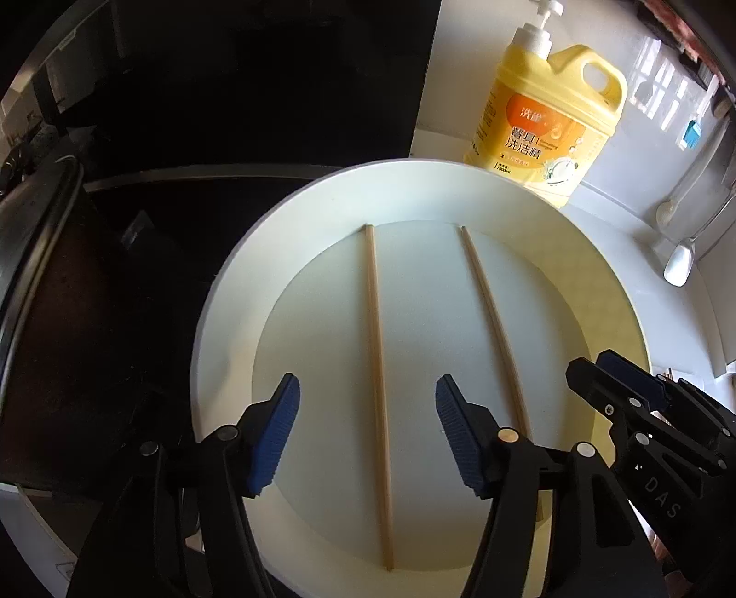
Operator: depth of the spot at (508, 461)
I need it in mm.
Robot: about 63mm
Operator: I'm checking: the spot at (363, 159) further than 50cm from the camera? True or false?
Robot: false
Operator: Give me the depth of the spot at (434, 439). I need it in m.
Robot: about 0.152m
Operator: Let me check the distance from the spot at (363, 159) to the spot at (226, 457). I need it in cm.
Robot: about 28.1cm
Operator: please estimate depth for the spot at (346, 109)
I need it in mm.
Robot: about 213mm
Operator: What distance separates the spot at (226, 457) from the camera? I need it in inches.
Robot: about 2.5in
